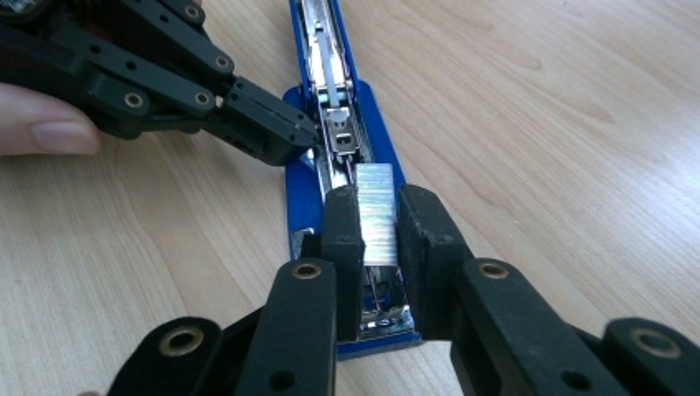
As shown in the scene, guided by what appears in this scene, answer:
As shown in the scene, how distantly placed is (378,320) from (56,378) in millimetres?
124

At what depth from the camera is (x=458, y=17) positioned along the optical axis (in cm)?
23.8

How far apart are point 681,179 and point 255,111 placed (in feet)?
0.693

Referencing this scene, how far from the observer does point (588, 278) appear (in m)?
0.156

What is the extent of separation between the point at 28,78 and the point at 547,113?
0.227m

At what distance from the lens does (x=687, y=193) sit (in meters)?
0.177

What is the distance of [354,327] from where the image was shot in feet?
0.241

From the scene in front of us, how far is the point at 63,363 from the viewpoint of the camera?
5.37 inches

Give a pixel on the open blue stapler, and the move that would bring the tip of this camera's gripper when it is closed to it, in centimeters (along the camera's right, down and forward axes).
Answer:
[309,198], offset (-2.6, -0.6, 4.7)

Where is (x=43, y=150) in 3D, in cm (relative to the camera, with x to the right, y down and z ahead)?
(-10.1, -1.5, 11.8)

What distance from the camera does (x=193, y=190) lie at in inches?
6.78

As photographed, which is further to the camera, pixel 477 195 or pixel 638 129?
pixel 638 129

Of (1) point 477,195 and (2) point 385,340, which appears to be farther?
(1) point 477,195

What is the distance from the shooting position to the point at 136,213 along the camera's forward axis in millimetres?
166

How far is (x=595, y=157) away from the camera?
18.7 centimetres

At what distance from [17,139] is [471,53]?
0.222 meters

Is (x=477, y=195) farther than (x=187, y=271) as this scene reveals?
Yes

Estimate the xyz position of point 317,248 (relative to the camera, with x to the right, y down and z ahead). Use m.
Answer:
(-0.007, 0.011, 0.077)
